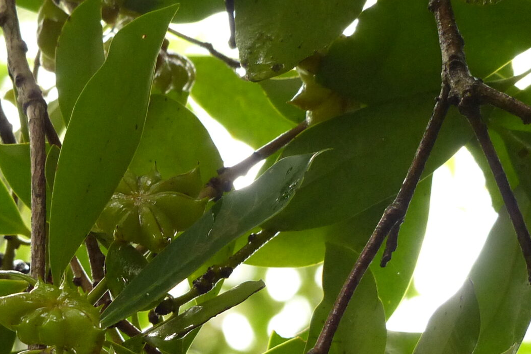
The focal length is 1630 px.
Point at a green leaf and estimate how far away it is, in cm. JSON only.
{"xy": [103, 134], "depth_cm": 40.2}
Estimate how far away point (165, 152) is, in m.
0.470
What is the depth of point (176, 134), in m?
0.467
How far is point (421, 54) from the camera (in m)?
0.443
